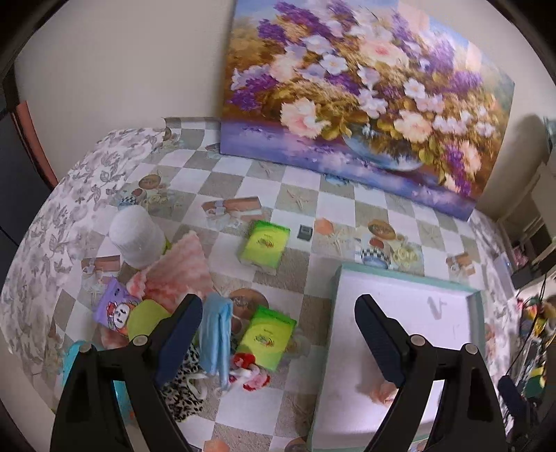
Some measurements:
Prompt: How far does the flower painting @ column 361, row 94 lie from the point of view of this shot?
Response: Around 0.285 meters.

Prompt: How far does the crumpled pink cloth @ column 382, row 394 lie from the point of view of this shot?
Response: Around 0.185 meters.

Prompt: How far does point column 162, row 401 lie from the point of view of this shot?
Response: Around 0.043 meters.

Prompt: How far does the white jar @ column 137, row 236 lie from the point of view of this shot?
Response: Around 0.182 meters.

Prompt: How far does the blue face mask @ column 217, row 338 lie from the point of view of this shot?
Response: Around 0.184 meters.

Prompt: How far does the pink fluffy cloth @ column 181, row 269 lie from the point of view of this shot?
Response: Around 0.254 meters.

